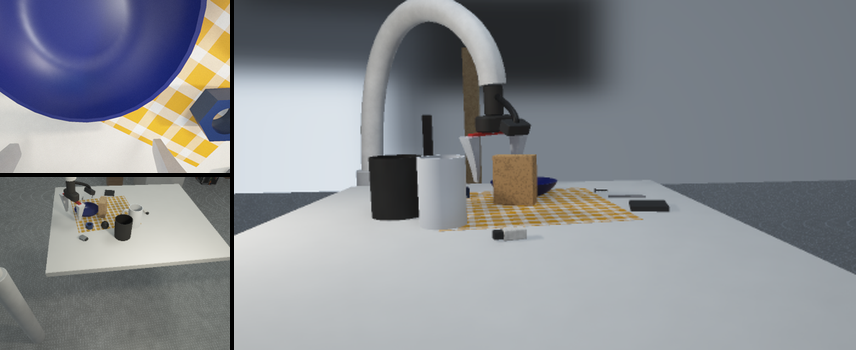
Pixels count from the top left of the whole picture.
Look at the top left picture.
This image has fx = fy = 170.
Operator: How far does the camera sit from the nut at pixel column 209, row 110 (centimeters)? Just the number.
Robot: 12.8
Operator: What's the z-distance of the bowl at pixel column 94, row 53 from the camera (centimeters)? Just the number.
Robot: 12.9
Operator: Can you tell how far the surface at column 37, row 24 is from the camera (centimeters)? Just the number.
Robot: 12.1
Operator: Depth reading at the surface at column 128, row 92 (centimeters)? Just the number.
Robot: 12.3
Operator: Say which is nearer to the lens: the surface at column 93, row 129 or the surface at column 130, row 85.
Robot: surface at column 130, row 85
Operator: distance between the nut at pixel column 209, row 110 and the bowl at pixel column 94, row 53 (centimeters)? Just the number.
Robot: 9.7
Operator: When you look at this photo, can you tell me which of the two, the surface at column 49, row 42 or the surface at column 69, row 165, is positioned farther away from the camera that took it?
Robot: surface at column 69, row 165
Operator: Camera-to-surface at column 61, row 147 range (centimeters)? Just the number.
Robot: 17.3
